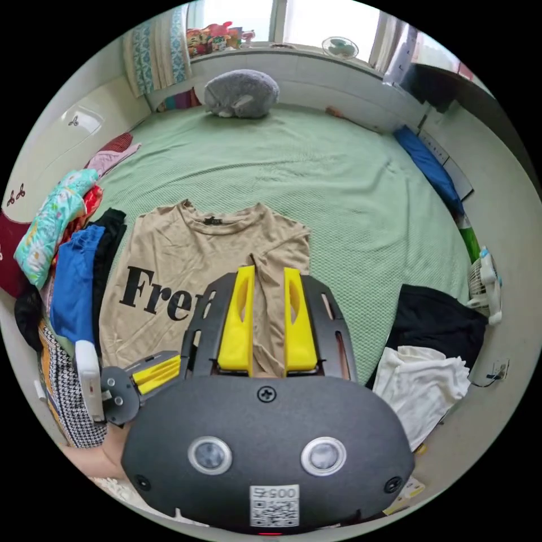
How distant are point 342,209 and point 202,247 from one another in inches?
12.75

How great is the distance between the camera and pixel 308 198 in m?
0.339

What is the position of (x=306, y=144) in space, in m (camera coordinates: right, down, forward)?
(0.129, -0.466, 0.452)

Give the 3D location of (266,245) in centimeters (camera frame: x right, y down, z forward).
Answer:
(-1.0, -5.3, 29.8)

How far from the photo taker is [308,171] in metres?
0.388

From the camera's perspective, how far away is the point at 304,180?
36.6 centimetres

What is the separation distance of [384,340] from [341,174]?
0.451 m

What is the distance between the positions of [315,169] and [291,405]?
0.508 metres

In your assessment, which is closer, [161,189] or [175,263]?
[175,263]

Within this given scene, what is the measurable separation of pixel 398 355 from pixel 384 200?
16.00 inches

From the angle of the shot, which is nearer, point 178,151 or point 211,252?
point 211,252

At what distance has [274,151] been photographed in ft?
1.401

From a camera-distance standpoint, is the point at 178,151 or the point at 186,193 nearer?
the point at 186,193

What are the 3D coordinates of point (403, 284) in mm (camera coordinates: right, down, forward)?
(268, 22, 251)

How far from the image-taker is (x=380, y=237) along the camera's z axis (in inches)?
12.26

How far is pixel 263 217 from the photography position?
12.47 inches

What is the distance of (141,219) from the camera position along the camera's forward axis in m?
0.300

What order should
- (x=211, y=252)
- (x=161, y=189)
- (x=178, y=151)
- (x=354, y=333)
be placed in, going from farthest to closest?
1. (x=178, y=151)
2. (x=161, y=189)
3. (x=211, y=252)
4. (x=354, y=333)

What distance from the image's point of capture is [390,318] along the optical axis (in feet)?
0.811

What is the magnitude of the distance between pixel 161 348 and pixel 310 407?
31.0 centimetres

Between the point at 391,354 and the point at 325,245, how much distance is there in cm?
23.5

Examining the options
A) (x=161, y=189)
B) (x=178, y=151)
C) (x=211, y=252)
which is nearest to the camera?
(x=211, y=252)

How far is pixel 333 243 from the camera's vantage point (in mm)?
300
